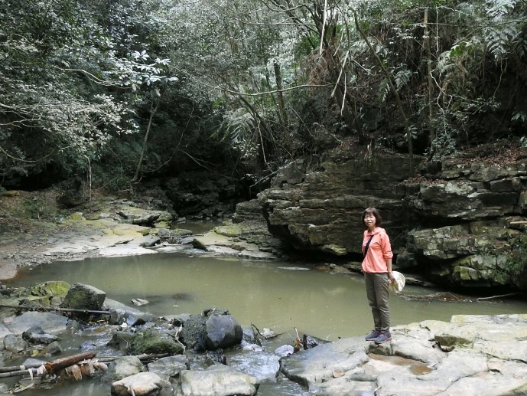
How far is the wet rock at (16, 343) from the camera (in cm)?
580.1
